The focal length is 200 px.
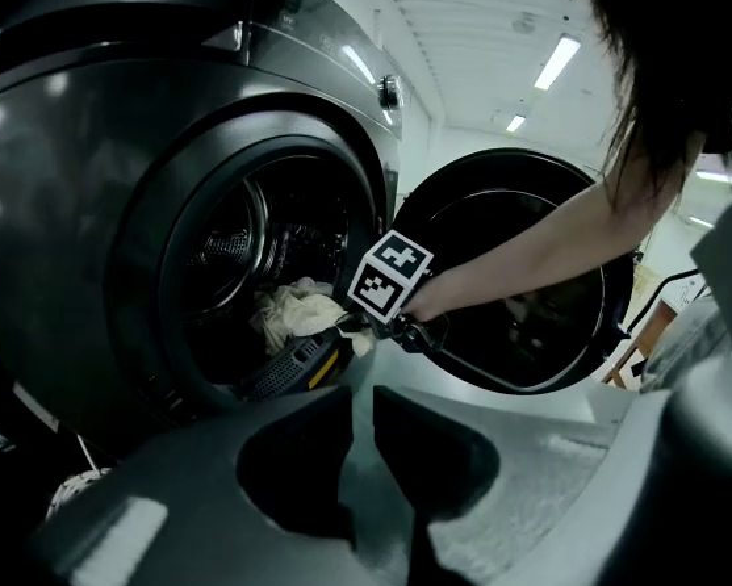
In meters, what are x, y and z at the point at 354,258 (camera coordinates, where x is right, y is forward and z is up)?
(-0.028, 0.458, 0.082)

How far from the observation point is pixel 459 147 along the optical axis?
4224mm

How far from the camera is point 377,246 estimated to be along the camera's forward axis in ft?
0.73

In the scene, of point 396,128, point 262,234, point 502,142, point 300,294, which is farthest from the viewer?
point 502,142

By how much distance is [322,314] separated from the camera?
1.327ft

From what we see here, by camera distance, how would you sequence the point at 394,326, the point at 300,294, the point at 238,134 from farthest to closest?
the point at 300,294 → the point at 394,326 → the point at 238,134

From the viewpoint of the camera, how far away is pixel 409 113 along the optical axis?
8.842 feet

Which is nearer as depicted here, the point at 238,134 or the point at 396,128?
the point at 238,134

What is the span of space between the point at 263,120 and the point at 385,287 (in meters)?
0.19

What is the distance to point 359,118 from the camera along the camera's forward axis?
0.20 meters

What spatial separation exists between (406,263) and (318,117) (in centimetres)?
18.2

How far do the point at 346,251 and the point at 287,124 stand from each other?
0.34m

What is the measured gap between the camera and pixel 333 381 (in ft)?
1.37

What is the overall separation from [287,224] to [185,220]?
0.53 m

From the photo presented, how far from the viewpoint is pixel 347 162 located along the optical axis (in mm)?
245

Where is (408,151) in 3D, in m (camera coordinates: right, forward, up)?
(0.784, 3.163, 2.613)

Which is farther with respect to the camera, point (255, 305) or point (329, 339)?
point (255, 305)

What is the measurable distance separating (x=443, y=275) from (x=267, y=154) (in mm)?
226

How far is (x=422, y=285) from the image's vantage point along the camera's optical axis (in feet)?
0.82

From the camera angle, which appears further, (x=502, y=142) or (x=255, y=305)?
(x=502, y=142)

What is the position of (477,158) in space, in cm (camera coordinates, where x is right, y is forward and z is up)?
(17.0, 24.3, 20.4)

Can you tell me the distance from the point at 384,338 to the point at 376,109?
13.20 inches

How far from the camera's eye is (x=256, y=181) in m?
0.54
